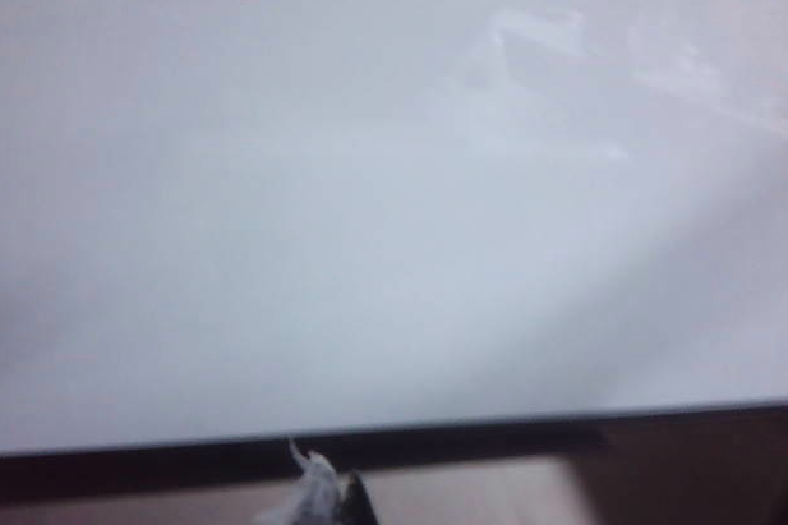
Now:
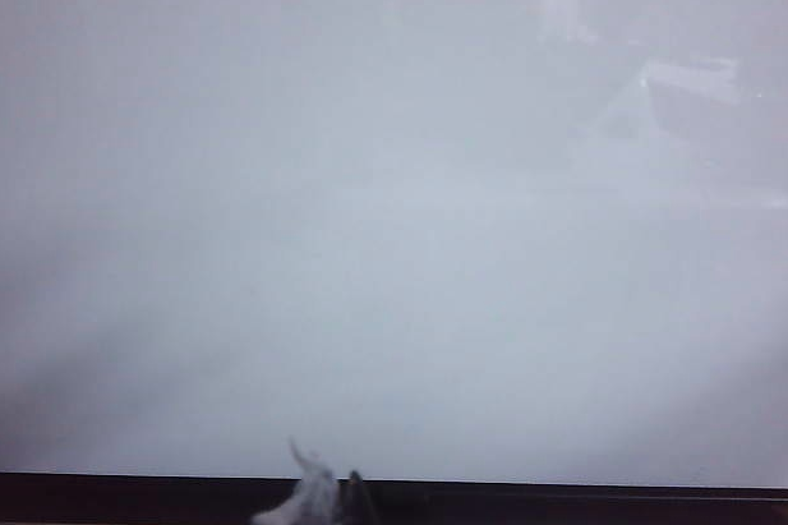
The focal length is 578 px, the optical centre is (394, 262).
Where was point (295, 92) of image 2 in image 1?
[110, 31]
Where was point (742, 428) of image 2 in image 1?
[563, 362]
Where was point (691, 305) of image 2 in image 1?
[518, 255]
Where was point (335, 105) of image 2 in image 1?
[158, 48]
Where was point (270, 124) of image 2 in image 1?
[82, 66]
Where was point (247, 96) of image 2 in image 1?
[52, 33]
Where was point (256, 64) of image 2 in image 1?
out of view
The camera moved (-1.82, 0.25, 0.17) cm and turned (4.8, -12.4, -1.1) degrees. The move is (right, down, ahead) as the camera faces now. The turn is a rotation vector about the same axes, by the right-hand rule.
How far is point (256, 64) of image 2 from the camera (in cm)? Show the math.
In image 1: out of view, so can't triangulate
Estimated depth: about 32.2 cm
